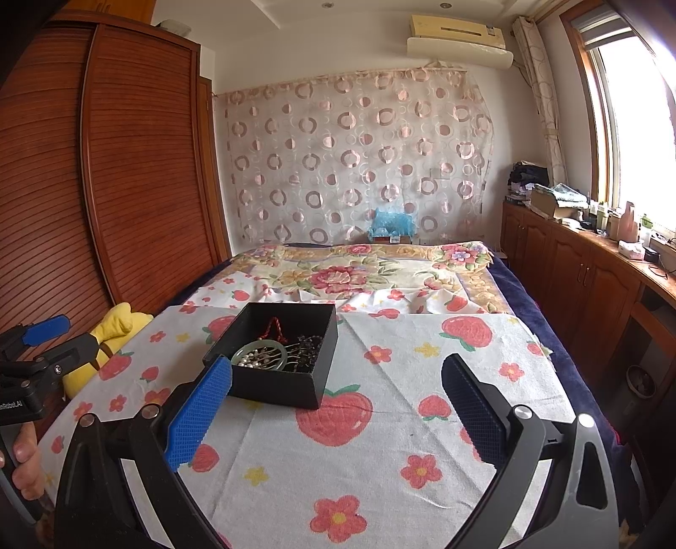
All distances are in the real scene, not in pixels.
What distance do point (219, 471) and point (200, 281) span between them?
112.5 centimetres

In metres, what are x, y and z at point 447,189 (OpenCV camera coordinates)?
(0.887, -0.768, 1.863)

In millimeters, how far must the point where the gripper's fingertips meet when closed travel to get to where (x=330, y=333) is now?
180

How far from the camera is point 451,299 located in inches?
31.95

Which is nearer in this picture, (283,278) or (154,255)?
(154,255)

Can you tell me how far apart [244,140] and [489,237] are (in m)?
2.303

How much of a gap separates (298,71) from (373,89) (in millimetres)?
663

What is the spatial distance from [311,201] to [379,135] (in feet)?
2.589

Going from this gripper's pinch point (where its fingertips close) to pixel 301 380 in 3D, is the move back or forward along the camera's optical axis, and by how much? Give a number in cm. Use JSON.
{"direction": "forward", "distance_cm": 10.3}

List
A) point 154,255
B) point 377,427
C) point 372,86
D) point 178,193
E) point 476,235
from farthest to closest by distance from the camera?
point 476,235
point 372,86
point 178,193
point 154,255
point 377,427

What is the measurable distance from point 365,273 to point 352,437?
1026 mm

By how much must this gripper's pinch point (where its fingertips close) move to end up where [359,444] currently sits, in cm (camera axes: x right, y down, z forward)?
(2.0, 11.3, 8.1)

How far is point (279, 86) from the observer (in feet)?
5.547

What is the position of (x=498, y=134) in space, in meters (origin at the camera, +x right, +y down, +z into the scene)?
(1.325, -1.234, 1.566)

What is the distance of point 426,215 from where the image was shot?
199.8cm

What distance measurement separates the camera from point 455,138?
5.447 ft

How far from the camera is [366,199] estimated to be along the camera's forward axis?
6.734 feet

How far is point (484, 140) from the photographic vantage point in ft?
5.280

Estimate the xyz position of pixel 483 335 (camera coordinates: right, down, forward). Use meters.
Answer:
(0.211, 0.073, 0.327)

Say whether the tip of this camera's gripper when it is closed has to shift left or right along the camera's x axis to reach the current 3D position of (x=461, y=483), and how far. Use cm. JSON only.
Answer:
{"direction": "right", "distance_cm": 10.5}

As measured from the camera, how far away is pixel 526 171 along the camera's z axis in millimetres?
1467

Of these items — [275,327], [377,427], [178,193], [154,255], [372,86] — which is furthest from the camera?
[372,86]

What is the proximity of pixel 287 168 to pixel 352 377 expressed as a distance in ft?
6.817

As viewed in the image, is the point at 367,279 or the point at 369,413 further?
the point at 367,279

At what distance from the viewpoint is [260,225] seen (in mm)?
2272

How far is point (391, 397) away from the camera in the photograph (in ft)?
0.849

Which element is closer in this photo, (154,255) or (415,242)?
(154,255)
